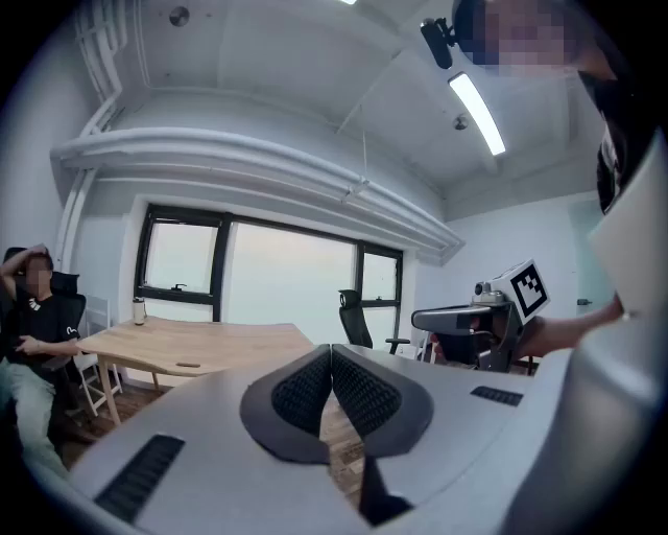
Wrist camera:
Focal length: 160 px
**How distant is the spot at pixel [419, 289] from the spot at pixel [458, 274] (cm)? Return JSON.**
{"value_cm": 100.2}

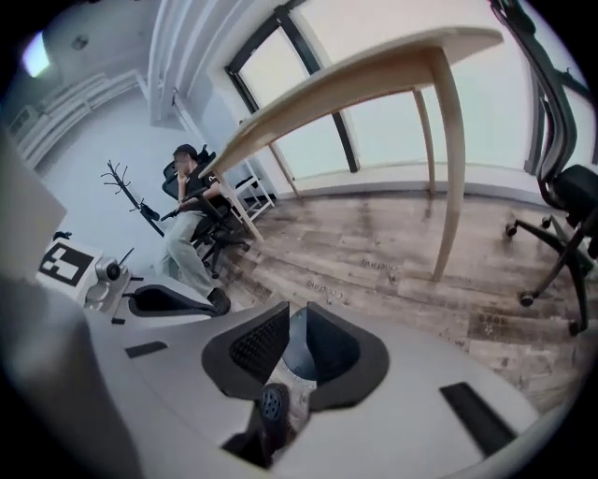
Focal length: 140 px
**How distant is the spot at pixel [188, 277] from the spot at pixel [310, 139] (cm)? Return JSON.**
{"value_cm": 164.7}

